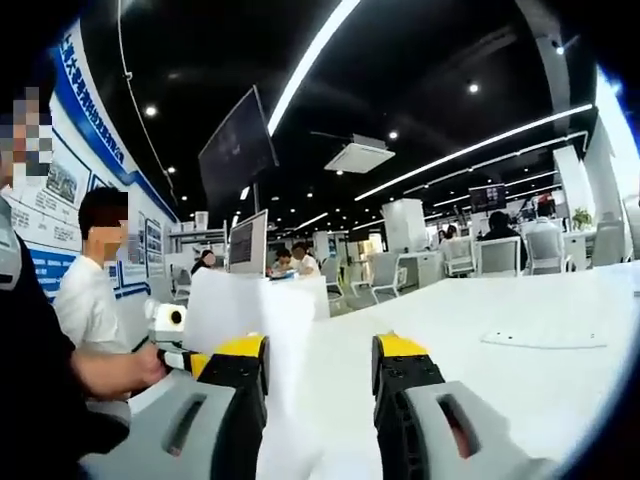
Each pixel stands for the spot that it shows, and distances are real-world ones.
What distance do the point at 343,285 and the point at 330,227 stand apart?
2818mm

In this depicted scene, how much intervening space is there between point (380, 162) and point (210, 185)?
3.122m

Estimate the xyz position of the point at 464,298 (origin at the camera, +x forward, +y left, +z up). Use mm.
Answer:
(569, -484, -188)

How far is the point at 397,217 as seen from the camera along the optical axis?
602.3cm

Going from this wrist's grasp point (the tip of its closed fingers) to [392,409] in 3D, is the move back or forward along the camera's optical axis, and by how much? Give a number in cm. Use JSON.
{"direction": "back", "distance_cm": 7.1}

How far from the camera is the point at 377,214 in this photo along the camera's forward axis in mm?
5885

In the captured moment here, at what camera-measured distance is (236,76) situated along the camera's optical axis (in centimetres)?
159.6

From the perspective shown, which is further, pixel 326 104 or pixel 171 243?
pixel 171 243

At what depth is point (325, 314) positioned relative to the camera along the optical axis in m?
2.069

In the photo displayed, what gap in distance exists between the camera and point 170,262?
358.7 cm

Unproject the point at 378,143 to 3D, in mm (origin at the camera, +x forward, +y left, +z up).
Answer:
(3022, -931, 1591)

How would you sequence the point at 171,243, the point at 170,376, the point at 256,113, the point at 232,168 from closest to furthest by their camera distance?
the point at 170,376 → the point at 256,113 → the point at 232,168 → the point at 171,243

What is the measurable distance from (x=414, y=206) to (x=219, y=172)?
6.360 meters

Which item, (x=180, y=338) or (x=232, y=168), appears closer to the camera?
(x=180, y=338)

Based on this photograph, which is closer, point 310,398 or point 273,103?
point 310,398

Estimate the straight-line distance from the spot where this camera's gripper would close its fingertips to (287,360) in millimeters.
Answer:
101

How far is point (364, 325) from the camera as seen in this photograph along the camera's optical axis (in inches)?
21.54

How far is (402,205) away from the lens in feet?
19.509

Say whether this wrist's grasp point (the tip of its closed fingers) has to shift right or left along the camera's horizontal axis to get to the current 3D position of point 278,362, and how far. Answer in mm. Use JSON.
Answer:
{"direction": "left", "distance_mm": 55}

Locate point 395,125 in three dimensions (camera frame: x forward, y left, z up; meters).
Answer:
(2.785, -1.178, 1.840)

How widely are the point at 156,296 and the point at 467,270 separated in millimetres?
5083

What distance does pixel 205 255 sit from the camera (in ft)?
10.484

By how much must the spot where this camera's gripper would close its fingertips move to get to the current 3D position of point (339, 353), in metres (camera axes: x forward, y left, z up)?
(0.270, -0.029, -0.177)

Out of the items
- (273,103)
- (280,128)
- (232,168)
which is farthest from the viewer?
(280,128)

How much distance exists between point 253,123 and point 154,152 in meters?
3.047

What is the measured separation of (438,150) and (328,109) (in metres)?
2.493

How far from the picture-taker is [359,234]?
5.295 metres
